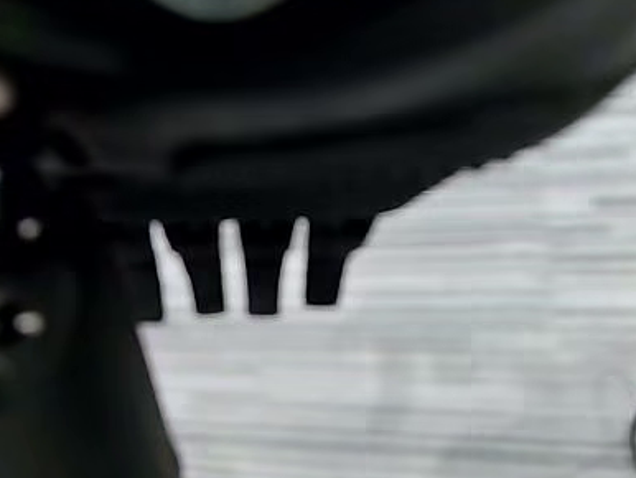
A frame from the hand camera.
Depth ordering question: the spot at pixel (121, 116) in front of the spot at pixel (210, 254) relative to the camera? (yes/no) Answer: Yes
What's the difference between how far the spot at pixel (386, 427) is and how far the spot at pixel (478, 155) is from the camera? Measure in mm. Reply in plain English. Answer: Behind the spot at pixel (478, 155), at a greater camera distance, sits the spot at pixel (386, 427), by 517 mm.
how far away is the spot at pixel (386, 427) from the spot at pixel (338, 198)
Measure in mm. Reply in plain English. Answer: Going straight from the spot at pixel (338, 198) to the spot at pixel (386, 427) covers 572 mm.
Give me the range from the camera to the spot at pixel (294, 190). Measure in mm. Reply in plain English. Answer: Measured from the camera, the spot at pixel (294, 190) is 64 mm away.
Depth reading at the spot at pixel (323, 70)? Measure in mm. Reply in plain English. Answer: Along the camera's viewing axis, the spot at pixel (323, 70) is 53 mm out.
